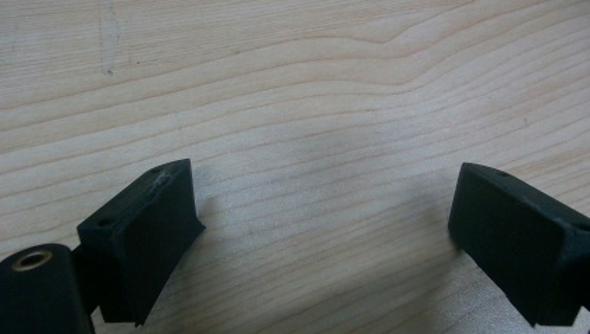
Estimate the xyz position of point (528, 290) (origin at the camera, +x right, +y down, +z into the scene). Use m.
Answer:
(0.048, 0.025, 0.061)

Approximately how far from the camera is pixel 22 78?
0.127 m

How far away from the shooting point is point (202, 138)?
11.5 centimetres

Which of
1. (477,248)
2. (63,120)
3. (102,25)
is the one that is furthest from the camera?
(102,25)

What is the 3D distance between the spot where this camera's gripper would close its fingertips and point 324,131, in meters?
0.021

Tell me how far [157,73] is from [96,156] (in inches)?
1.70

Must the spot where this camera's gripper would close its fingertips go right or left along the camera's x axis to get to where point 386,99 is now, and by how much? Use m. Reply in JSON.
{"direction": "right", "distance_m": 0.028}

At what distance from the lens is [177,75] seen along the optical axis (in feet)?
0.421

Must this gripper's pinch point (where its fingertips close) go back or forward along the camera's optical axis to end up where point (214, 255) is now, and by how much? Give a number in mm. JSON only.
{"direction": "back", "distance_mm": 17}

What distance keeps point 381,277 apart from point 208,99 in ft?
0.304

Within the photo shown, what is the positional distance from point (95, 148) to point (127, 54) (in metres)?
0.047

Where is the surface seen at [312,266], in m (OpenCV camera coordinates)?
(0.005, 0.031, 0.095)

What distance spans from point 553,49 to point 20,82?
0.234 metres

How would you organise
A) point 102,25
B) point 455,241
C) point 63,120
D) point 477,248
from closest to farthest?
point 477,248, point 455,241, point 63,120, point 102,25

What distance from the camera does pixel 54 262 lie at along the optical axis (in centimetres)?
5.5

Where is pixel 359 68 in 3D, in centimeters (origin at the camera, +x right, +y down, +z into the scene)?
(2.8, -4.3, 13.0)

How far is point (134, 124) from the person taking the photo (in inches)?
4.63

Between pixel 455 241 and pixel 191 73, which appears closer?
pixel 455 241

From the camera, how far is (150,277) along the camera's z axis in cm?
6.7

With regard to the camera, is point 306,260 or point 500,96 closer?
point 306,260

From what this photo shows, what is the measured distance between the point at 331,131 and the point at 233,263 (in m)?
0.059

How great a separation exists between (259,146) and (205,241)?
0.127 feet

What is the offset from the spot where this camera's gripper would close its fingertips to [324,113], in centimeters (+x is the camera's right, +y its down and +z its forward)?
(0.2, -2.9, 0.6)

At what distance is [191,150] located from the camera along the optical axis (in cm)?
11.3

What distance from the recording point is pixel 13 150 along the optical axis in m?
0.112

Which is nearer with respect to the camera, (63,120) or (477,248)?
(477,248)

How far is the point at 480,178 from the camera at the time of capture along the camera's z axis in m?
0.074
